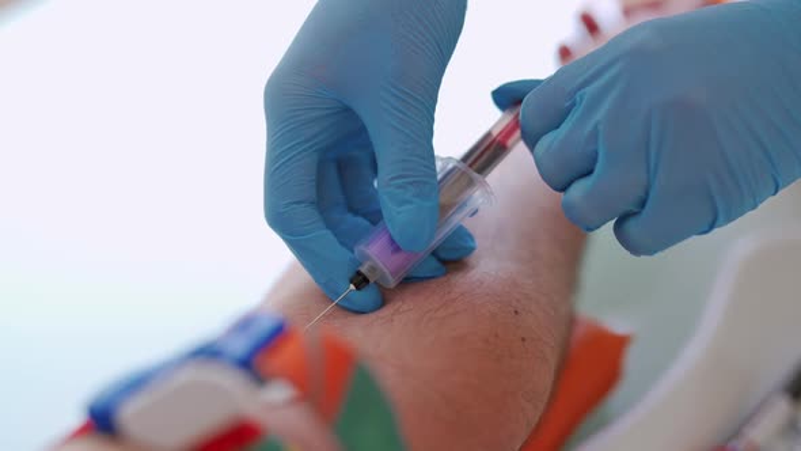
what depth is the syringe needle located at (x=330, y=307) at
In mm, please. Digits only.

384

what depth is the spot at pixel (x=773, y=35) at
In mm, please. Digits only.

360

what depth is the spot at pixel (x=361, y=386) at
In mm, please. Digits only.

259

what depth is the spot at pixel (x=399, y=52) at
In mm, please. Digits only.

372

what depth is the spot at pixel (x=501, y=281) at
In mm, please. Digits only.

396

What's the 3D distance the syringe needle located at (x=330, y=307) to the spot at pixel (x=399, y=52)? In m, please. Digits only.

0.099

